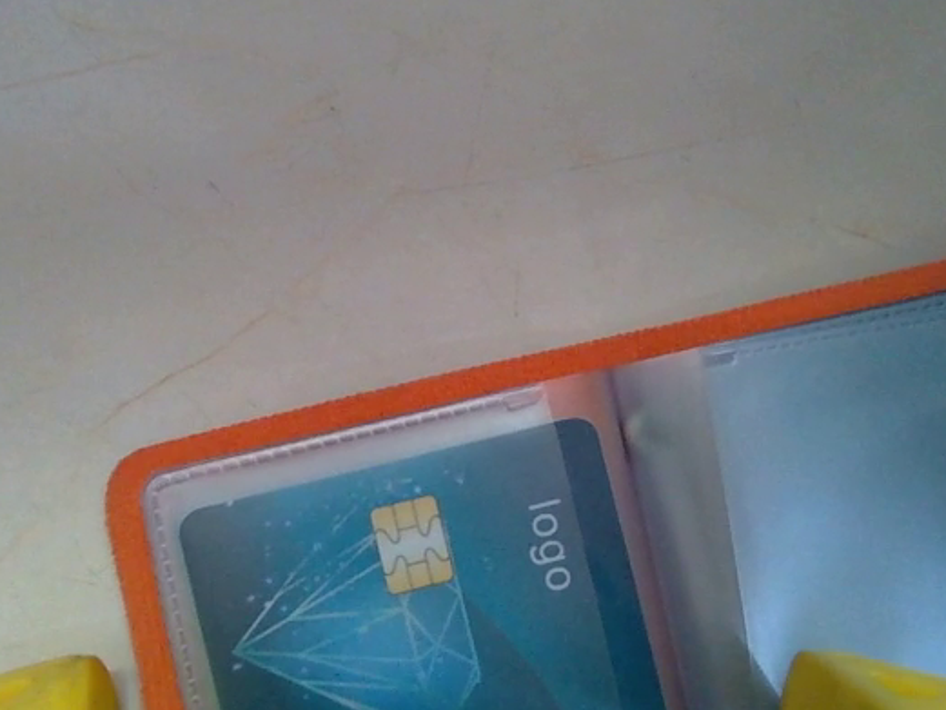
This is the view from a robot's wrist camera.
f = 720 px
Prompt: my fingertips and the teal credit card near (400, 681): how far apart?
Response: About 6 mm straight-line.

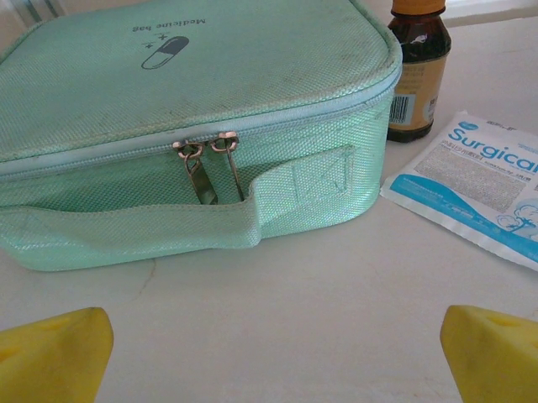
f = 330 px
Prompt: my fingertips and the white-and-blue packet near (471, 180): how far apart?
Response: About 169 mm straight-line.

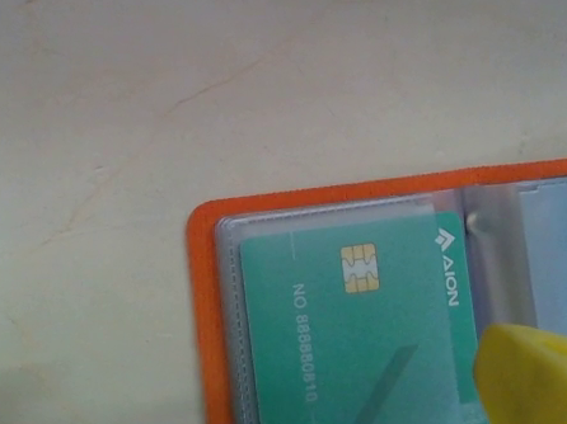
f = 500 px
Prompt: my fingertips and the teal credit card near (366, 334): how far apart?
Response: About 40 mm straight-line.

